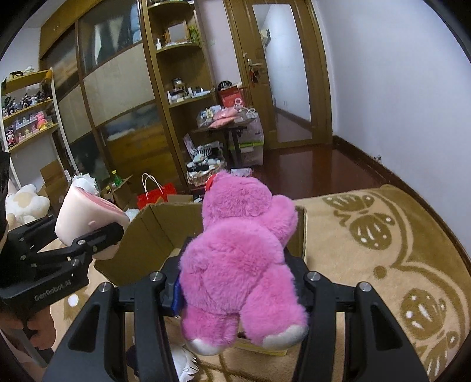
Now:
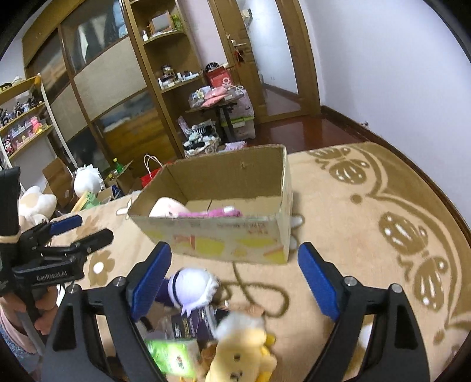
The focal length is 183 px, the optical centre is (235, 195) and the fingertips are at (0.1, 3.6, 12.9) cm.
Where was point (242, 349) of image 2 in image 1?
out of view
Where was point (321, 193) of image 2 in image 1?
[339, 263]
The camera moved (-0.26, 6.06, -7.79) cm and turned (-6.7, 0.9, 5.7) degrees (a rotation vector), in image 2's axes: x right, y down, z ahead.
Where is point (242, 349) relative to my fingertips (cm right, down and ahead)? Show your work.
In image 1: out of view, so can't triangulate
Depth ≈ 13.2 cm
Right of the camera ≈ 0.8 cm
Down from the camera ≈ 15.4 cm
Offset = (right, down, depth) - fingertips = (0.8, 15.4, 13.2) - (0.1, 3.6, 12.9) = (0.7, 11.8, 0.3) cm
Would the fingertips close on that exact spot? no
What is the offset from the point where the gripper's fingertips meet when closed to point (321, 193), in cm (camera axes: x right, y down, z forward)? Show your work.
In image 1: (339, 263)
Lens distortion: too large to triangulate
Depth ≈ 31.3 cm
Right of the camera ≈ 16.2 cm
Down from the camera ≈ -0.3 cm
Offset = (right, down, depth) - fingertips = (16.2, -0.3, 31.3) - (0.1, 3.6, 12.9) = (16.1, -3.9, 18.4) cm
Would the fingertips close on that exact spot? no
